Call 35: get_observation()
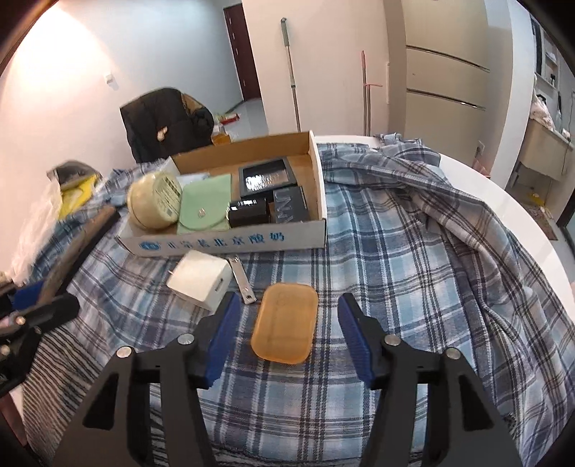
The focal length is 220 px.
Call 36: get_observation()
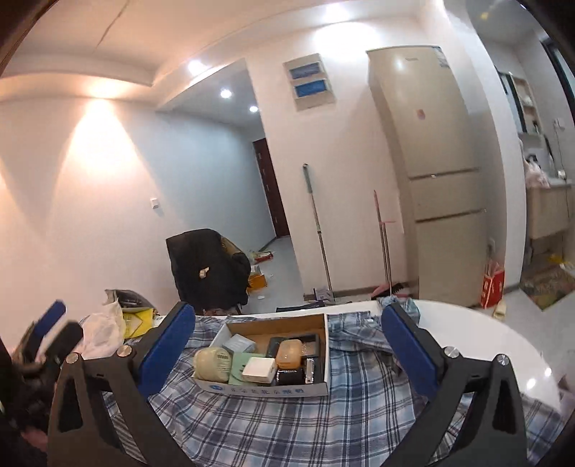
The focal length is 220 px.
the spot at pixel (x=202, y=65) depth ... 1532 millimetres
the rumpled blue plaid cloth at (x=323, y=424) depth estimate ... 226 millimetres
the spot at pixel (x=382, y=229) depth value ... 1410 millimetres
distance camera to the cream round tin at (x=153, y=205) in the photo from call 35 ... 217 millimetres
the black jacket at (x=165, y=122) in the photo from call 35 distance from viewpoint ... 1154 millimetres
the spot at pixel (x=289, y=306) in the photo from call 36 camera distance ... 1991 millimetres
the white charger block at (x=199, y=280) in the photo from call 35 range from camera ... 178 millimetres
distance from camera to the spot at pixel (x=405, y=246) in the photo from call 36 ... 1583 millimetres
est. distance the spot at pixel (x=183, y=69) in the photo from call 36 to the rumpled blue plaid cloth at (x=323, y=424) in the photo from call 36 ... 2515 millimetres
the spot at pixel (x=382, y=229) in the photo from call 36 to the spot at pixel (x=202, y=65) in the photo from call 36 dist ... 2205 millimetres
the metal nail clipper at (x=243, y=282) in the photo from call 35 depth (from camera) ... 192 millimetres
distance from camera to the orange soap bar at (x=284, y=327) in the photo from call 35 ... 133 millimetres
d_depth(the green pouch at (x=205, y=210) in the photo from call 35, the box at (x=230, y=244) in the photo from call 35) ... 41 millimetres
